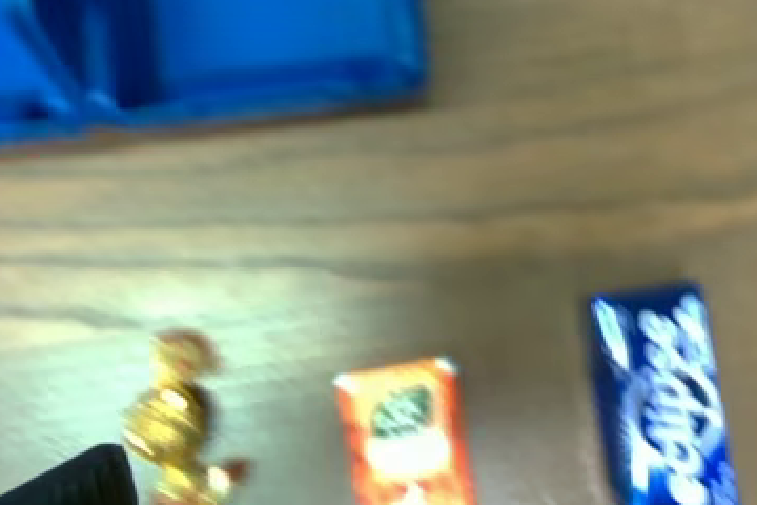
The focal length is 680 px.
(1) If this photo were mirrored left to right, would the part of the blue three-part tray seen at (28,1) end up on the right half?
Solution: yes
(2) Would a gripper starting at the right edge of the image have less or more risk of hitting the blue three-part tray seen at (28,1) than one at the left edge?
Solution: less
